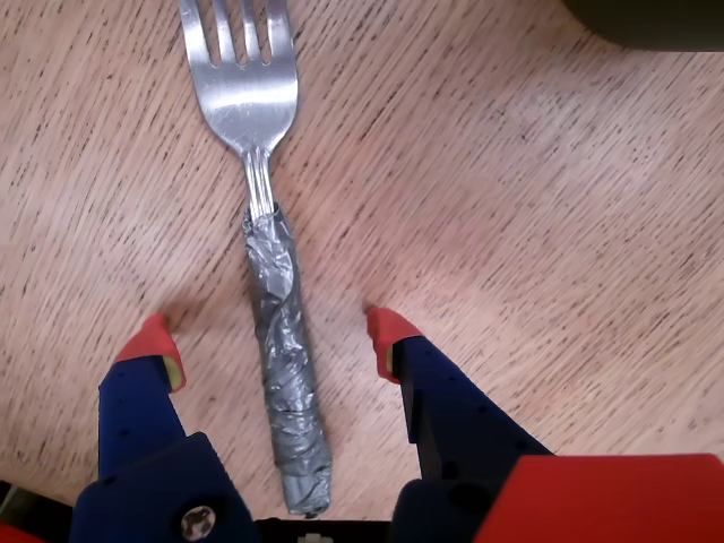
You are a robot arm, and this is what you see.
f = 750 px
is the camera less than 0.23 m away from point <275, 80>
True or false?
True
